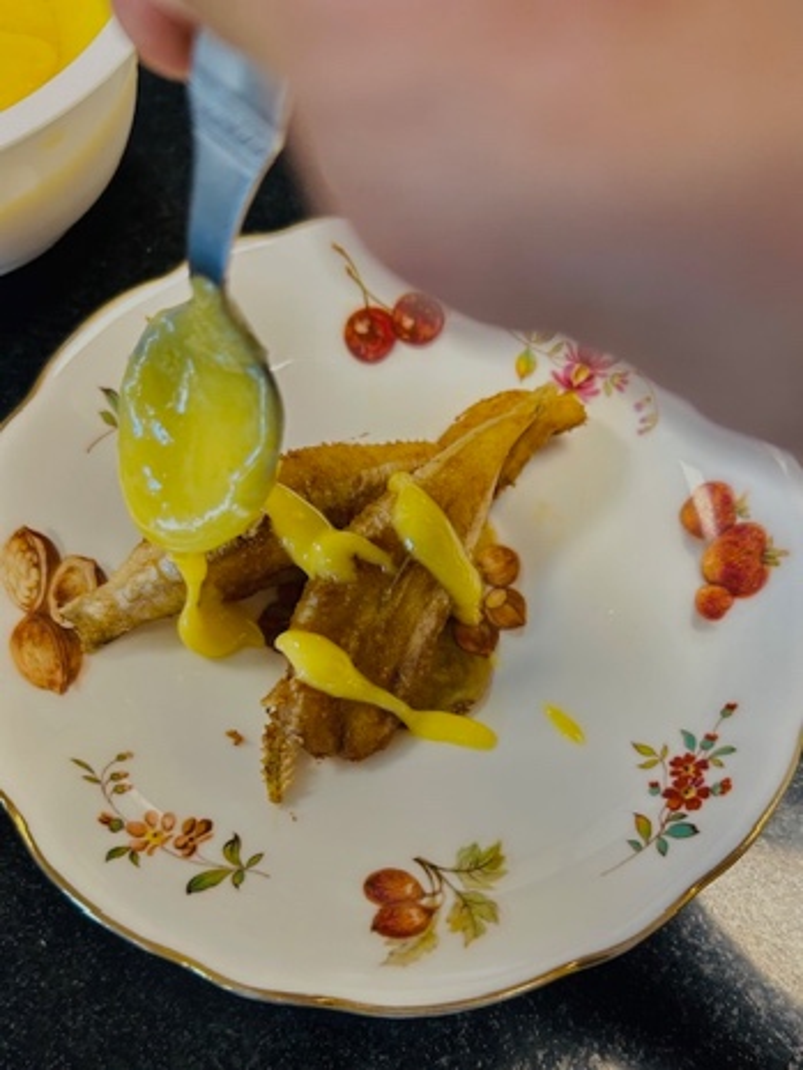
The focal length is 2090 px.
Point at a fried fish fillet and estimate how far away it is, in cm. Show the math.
Location: (406, 594)
Endpoints: (272, 797), (544, 387)
Apparent span = √((544 − 272)² + (797 − 387)²) = 492 px
Actual span ≈ 12.2 cm
Depth = focal length × actual span / apparent span = 2090 × 12.2 / 492 = 51.8 cm
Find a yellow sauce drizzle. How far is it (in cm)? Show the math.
Location: (360, 689)
Endpoints: (277, 640), (488, 749)
Apparent span = √((488 − 277)² + (749 − 640)²) = 237 px
Actual span ≈ 5.7 cm
Depth = focal length × actual span / apparent span = 2090 × 5.7 / 237 = 50.3 cm
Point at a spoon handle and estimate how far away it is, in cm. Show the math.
Location: (228, 148)
Endpoints: (212, 281), (238, 51)
Apparent span = √((238 − 212)² + (281 − 51)²) = 231 px
Actual span ≈ 4.3 cm
Depth = focal length × actual span / apparent span = 2090 × 4.3 / 231 = 38.9 cm
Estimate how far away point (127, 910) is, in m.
0.478
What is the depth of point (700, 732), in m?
0.505
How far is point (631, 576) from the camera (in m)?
0.532
